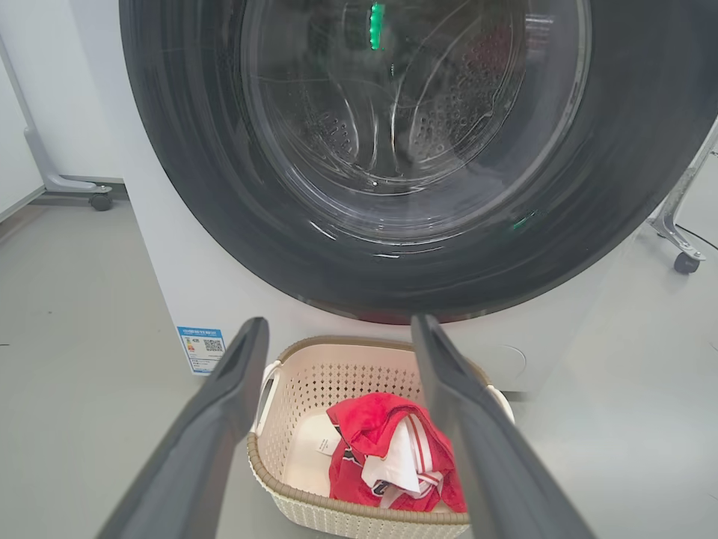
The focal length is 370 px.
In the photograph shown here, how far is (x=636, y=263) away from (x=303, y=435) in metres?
1.17

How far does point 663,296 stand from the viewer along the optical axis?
40.87 inches

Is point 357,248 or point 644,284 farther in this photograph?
point 644,284

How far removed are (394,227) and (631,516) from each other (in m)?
0.56

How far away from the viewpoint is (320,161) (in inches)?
16.19

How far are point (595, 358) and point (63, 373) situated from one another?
0.97 m

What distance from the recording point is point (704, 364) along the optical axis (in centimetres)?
84.8

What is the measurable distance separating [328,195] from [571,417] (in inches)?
22.92

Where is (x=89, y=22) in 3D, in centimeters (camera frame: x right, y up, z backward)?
(-24.3, 22.4, -31.3)

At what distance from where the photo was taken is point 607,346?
0.81 m

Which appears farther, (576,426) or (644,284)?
(644,284)

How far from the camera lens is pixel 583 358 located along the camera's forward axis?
769 millimetres

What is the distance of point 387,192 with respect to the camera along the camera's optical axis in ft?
1.40

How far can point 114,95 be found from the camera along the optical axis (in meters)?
0.35

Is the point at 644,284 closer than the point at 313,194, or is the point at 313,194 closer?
the point at 313,194

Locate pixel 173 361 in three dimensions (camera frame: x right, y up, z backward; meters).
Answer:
(-0.289, -0.144, -0.546)

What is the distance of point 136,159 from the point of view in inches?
15.59
